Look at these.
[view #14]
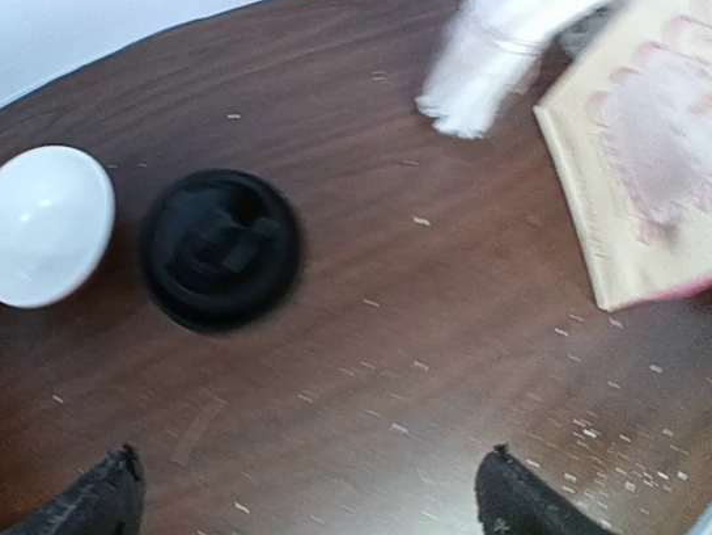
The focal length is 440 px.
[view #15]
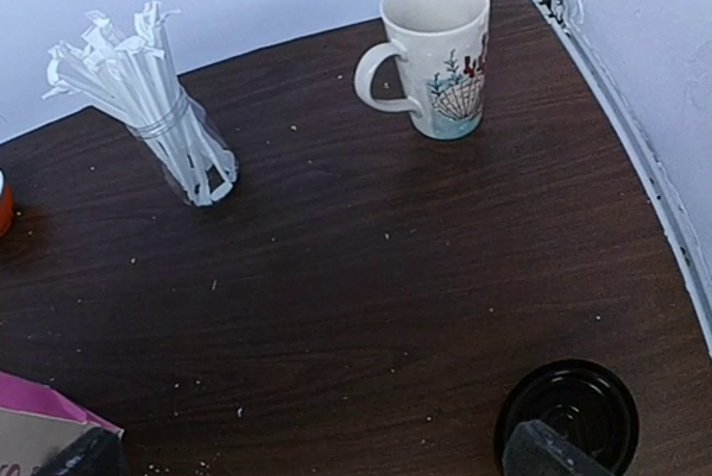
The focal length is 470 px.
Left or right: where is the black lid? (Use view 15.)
right

